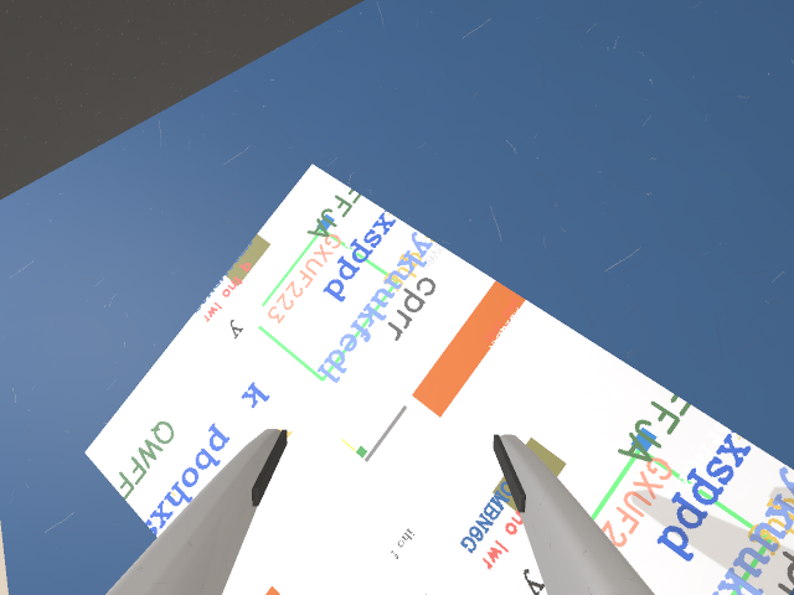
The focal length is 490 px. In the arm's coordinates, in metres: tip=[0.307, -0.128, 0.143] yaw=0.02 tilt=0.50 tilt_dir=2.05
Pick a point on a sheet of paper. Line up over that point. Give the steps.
Sheet of paper: at (418, 422)
Where the gripper would land: (438, 436)
Offset right in the picture ≈ -0.010 m
Offset up in the picture ≈ 0.007 m
Picture right, in the arm's axes = (cos(yaw), sin(yaw)) = (cos(0.02), sin(0.02)) = (1.000, 0.020)
Picture up, in the arm's axes = (-sin(yaw), cos(yaw)) = (-0.020, 1.000)
Move = offset right · picture right + offset up · picture up = -0.010 · (1.000, 0.020) + 0.007 · (-0.020, 1.000) = (-0.010, 0.007) m
New position = tip + move = (0.307, -0.128) + (-0.010, 0.007) = (0.297, -0.121) m
Length of the move = √((-0.010)² + 0.007²) = 0.012 m
Lined up before moving (within 0.02 m)? 0.012 < 0.02, so yes
